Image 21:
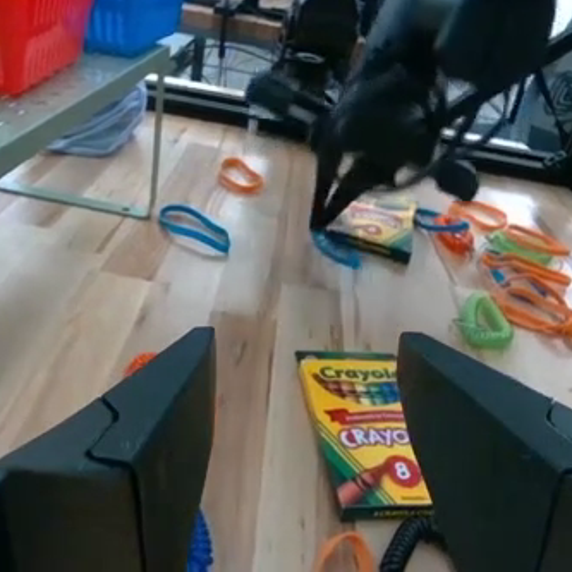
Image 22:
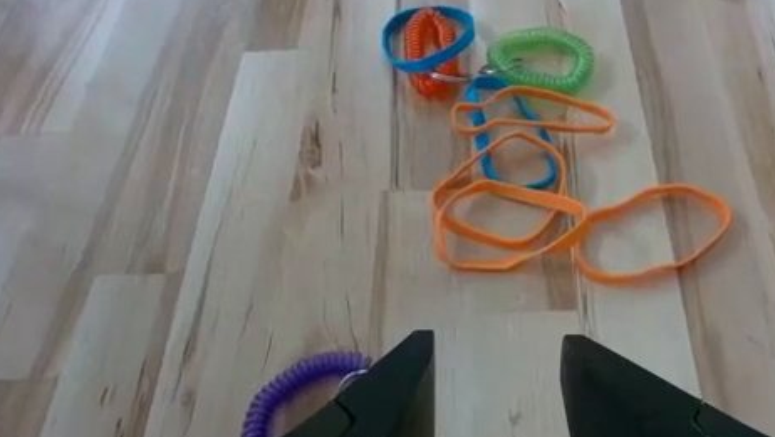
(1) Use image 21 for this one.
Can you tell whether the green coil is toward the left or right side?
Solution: right
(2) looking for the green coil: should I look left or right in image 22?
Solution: right
